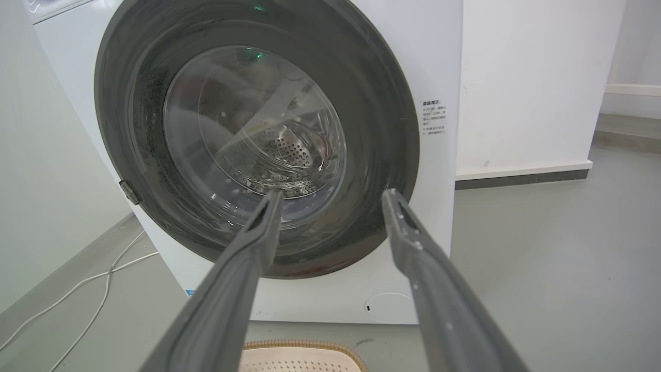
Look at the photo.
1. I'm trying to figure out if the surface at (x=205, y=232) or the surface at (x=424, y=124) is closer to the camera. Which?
The surface at (x=424, y=124).
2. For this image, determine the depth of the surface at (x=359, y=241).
432 mm.
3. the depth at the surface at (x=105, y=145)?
420 mm.
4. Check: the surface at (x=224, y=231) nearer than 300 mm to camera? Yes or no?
No.
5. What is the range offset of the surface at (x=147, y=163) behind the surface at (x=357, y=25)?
169 mm.
